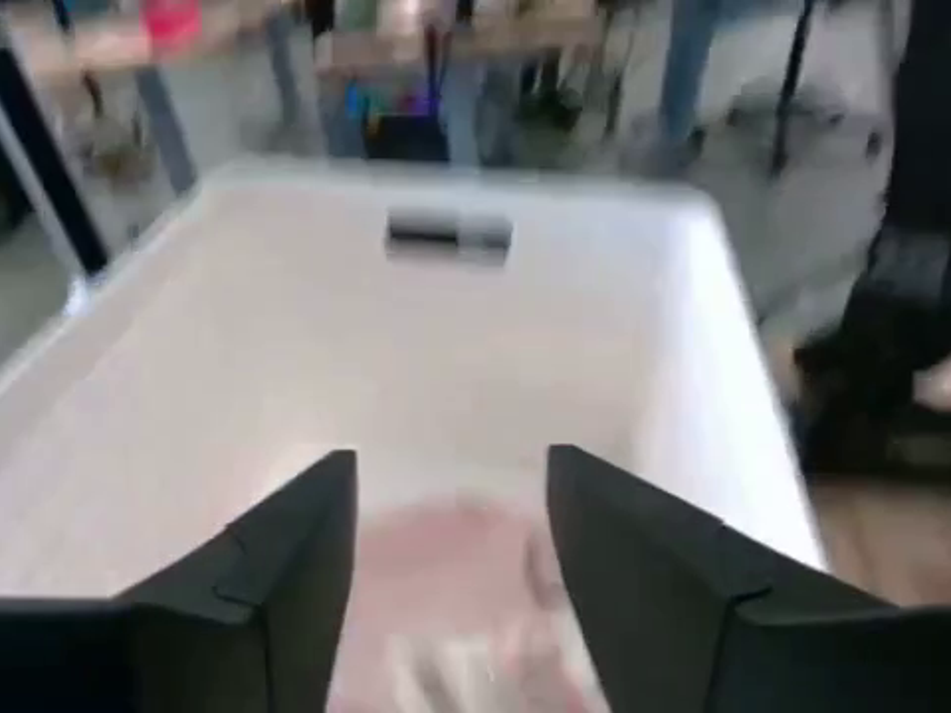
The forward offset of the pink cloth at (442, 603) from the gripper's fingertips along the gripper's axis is 22cm.
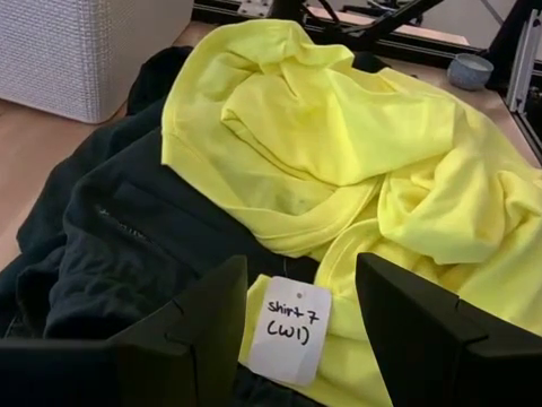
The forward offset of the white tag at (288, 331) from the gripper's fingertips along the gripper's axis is 6cm.
